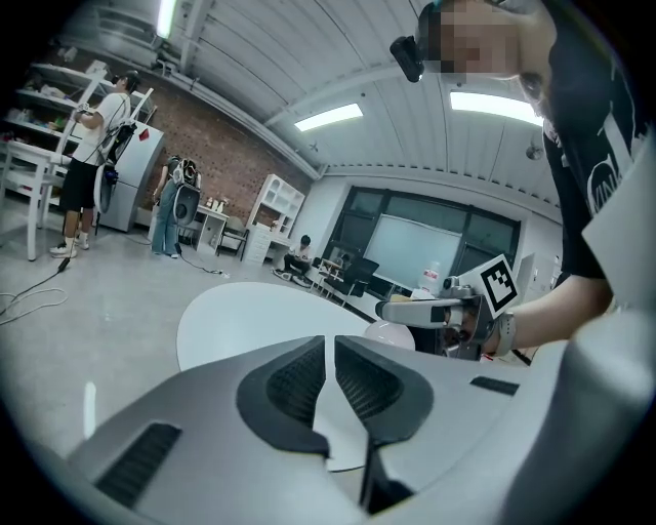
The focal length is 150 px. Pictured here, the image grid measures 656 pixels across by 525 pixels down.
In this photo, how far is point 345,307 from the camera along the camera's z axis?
284.8 centimetres

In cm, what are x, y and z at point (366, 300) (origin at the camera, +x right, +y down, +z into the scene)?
(69.0, 72.6, 275.8)

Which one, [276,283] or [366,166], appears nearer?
[276,283]

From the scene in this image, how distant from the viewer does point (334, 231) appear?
3639 millimetres

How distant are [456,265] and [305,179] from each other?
392.8 centimetres

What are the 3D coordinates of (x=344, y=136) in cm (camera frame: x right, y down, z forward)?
(29.1, -226.6, 236.5)

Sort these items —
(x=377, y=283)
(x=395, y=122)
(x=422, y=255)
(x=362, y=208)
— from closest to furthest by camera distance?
(x=395, y=122) < (x=422, y=255) < (x=377, y=283) < (x=362, y=208)

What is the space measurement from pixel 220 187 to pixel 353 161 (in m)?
2.798

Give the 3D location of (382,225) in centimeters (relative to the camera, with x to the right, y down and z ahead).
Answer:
(111.8, -75.7, 307.4)

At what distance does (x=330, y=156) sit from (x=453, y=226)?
296.4cm

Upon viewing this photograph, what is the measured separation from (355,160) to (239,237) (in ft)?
9.425

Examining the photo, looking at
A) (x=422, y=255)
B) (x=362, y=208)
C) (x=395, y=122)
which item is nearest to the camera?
(x=395, y=122)

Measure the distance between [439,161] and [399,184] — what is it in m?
0.868

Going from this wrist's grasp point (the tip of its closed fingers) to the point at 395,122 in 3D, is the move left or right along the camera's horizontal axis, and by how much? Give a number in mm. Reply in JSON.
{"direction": "right", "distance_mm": 925}

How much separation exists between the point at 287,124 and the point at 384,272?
11.591ft

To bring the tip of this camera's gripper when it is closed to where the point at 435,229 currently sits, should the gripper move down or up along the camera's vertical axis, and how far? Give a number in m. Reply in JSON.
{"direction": "up", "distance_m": 0.644}

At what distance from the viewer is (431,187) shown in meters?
2.310

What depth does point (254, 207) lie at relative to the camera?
305.6 cm

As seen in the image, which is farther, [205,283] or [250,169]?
[250,169]

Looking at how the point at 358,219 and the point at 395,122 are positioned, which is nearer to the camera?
the point at 395,122

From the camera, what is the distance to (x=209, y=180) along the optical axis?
2.283 metres

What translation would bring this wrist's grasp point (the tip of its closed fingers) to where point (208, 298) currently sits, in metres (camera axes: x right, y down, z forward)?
(-0.242, 0.020, 0.144)

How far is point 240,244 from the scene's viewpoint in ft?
10.033

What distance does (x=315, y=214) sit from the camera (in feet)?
12.120

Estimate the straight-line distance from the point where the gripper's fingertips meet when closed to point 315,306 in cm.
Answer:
42.5

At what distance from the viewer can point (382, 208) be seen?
3.107 metres

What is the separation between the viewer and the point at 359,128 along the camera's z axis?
6.716 feet
